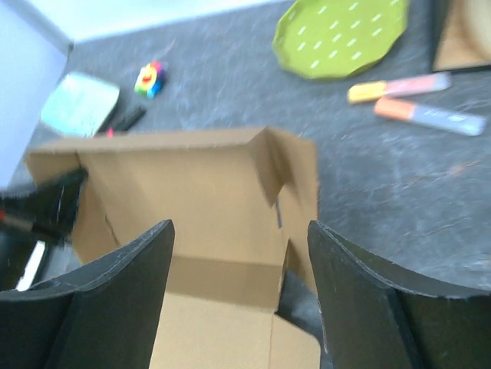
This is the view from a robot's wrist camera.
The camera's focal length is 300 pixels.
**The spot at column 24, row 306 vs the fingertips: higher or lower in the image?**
lower

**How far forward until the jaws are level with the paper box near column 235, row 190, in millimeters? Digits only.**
127

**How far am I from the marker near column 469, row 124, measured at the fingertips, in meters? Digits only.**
0.335

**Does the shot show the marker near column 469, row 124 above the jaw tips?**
yes

